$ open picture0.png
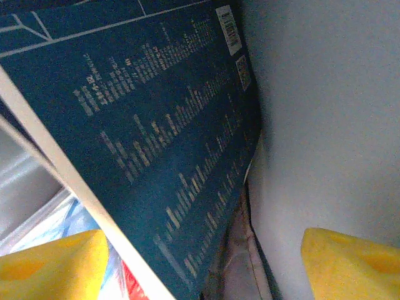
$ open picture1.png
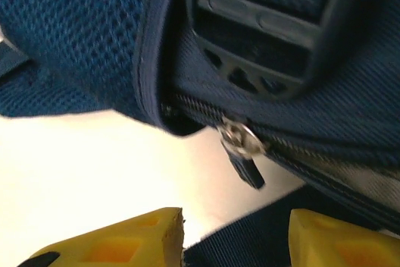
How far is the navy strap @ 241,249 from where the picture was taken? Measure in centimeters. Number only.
11.8
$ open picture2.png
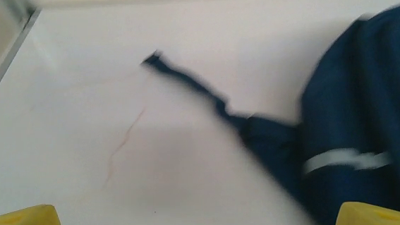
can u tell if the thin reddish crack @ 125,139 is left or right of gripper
left
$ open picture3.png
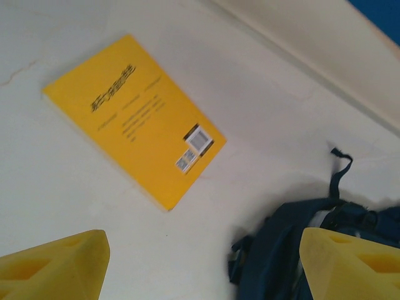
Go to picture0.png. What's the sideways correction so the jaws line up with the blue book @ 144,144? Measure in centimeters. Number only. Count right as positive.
-2.5
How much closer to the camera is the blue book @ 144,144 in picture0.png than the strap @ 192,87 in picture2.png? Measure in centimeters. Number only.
22.5
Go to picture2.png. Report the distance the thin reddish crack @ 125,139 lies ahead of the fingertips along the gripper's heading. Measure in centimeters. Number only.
18.3
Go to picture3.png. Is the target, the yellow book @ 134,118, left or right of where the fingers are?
left
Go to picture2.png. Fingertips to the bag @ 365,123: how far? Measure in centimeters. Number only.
17.4
